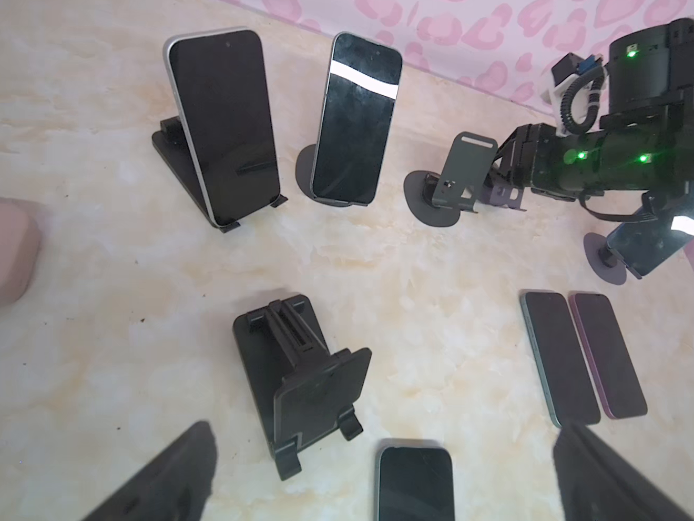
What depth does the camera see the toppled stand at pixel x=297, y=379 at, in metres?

0.227m

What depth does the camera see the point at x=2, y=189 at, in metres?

0.316m

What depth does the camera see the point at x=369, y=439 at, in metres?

0.318m

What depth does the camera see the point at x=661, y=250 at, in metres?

0.436m

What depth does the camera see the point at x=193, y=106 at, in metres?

0.263m

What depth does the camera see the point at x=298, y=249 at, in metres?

0.372m

